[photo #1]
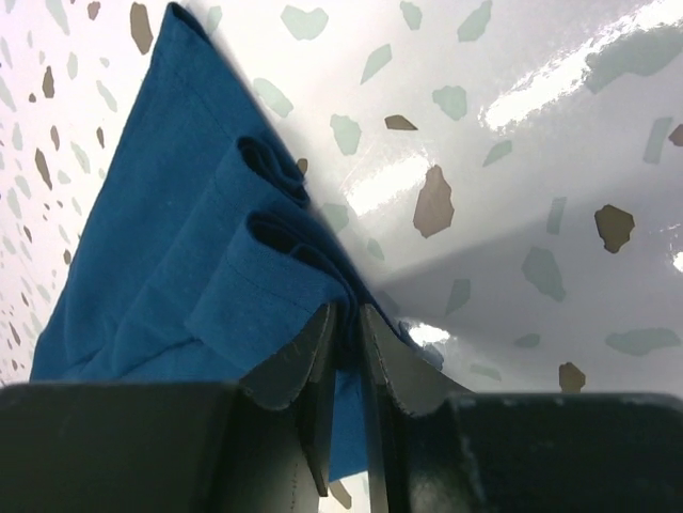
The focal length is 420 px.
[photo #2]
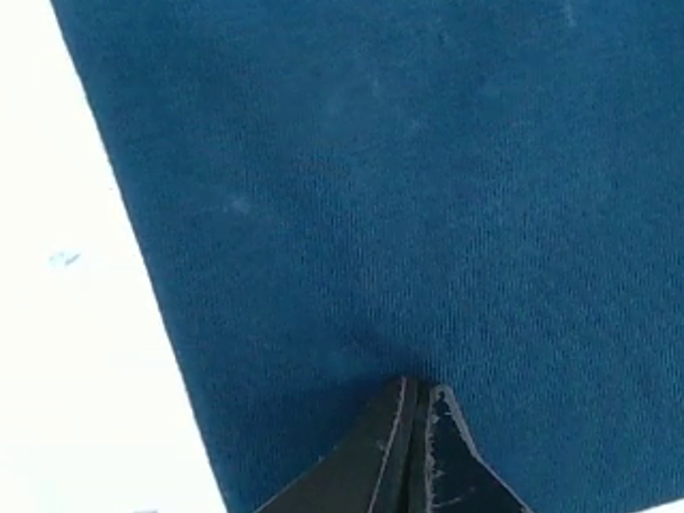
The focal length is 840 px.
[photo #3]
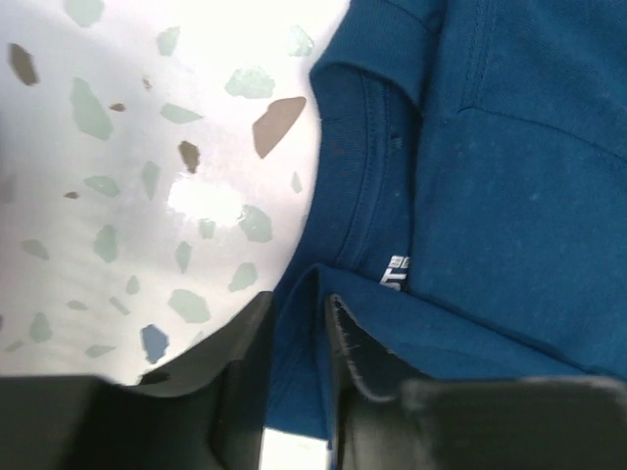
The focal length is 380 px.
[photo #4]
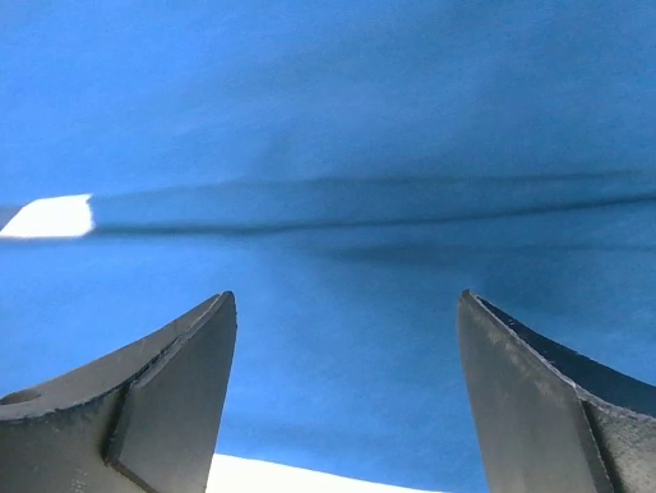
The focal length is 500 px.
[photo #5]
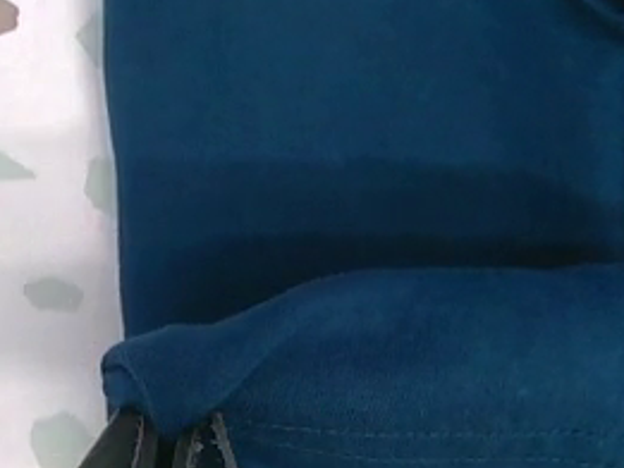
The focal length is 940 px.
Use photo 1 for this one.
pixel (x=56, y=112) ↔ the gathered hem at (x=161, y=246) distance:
104 millimetres.
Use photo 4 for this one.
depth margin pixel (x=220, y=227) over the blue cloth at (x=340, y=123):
32 millimetres.
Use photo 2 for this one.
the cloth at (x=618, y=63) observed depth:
139 millimetres.
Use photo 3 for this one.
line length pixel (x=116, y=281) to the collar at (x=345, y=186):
109 millimetres.
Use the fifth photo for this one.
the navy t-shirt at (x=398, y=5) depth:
180 millimetres.
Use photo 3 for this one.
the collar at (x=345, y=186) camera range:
152 millimetres.
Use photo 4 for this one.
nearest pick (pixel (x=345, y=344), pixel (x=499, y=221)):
Pixel (x=499, y=221).
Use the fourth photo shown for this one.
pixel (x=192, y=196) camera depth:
182 millimetres.
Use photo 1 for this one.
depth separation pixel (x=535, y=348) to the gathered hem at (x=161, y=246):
81 millimetres.
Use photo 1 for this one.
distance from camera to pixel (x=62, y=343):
322 millimetres.
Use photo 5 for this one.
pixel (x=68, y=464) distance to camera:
195 millimetres.
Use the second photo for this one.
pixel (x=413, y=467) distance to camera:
103 millimetres.
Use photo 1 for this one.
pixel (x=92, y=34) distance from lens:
192 millimetres.
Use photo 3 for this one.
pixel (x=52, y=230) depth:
159 millimetres.
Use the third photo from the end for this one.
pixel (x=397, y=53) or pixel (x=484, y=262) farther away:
Pixel (x=484, y=262).
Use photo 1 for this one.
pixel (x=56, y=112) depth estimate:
230 millimetres.
